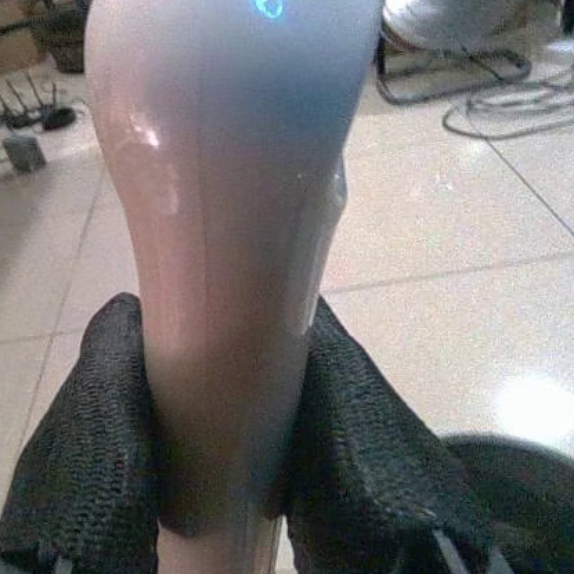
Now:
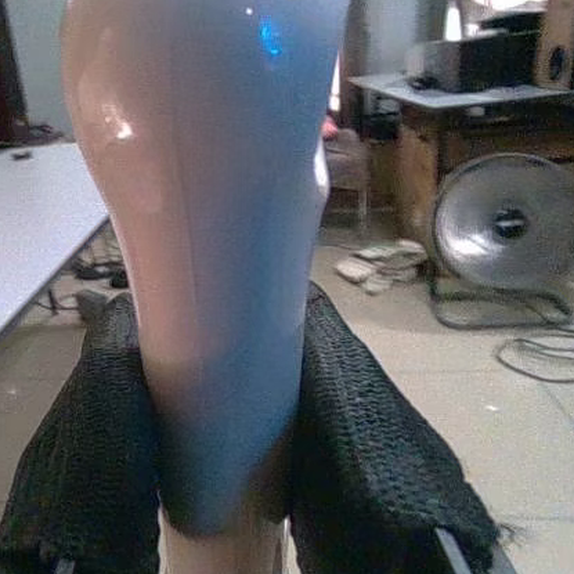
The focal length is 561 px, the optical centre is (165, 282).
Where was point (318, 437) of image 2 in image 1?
on the gripper
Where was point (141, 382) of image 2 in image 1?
on the gripper
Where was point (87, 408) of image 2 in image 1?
on the gripper
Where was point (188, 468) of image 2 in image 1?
on the gripper
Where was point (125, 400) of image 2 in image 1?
on the gripper
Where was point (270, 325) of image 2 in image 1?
on the gripper
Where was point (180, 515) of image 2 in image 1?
on the gripper
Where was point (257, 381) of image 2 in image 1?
on the gripper
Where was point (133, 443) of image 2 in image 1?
on the gripper
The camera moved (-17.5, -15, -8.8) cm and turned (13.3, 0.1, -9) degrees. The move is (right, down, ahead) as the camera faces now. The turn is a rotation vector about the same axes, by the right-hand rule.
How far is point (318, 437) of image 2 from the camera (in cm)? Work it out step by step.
Same point in image 1: it moves with the camera, so can't triangulate
Depth: about 6.9 cm
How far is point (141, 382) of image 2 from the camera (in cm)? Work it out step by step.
Same point in image 1: it moves with the camera, so can't triangulate
Depth: about 7.2 cm
